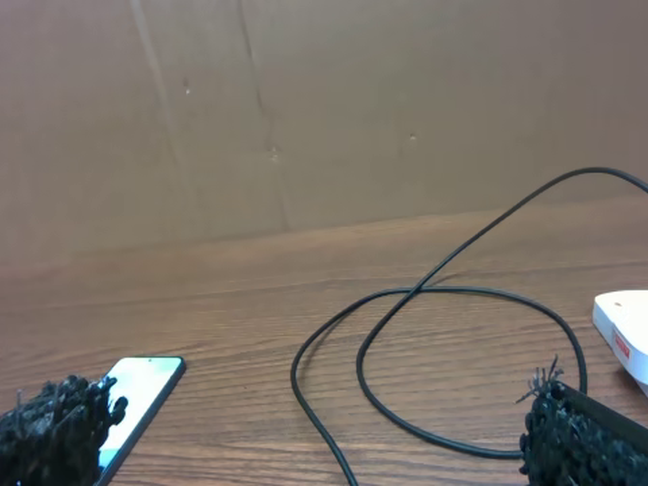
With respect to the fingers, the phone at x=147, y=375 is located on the left.
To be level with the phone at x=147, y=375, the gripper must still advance 9.6 inches.
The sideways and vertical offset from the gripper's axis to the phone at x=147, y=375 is 6.5 inches left and 8.3 inches down.
